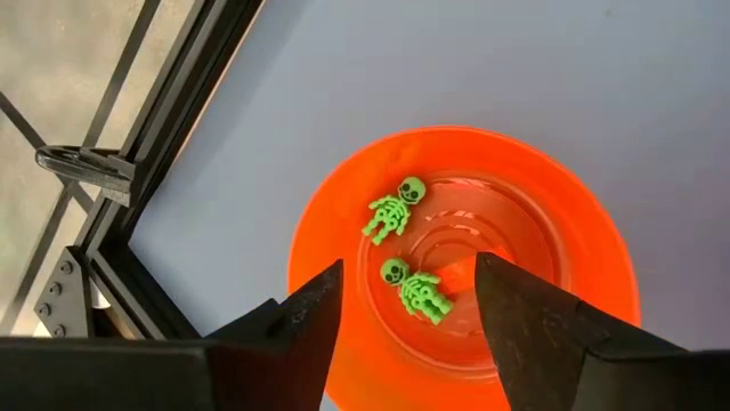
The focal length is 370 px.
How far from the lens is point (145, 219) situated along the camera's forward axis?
24.2cm

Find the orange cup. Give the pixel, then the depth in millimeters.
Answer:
[570, 251], 141 millimeters

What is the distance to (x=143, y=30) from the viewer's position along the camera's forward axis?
4.280 feet

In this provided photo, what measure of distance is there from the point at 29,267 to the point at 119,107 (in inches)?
36.26

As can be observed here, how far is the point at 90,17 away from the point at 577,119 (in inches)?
72.84

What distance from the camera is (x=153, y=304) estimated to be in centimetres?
23.1

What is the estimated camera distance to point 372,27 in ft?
0.579

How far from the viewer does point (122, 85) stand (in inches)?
53.74

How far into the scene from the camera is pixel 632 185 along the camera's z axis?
141 millimetres

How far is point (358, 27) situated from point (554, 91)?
0.312 feet

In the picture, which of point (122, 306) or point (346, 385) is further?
point (122, 306)

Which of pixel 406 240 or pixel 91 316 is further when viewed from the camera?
pixel 91 316

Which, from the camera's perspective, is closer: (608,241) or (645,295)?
(608,241)

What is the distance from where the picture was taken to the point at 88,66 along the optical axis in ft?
4.698

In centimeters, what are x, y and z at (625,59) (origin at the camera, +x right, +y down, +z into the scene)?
(9.8, -5.7, 14.0)

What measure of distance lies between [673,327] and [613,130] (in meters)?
0.078

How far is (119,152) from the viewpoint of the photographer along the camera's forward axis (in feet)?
0.744

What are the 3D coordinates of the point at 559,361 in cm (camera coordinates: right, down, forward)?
(3.4, 2.7, 6.6)
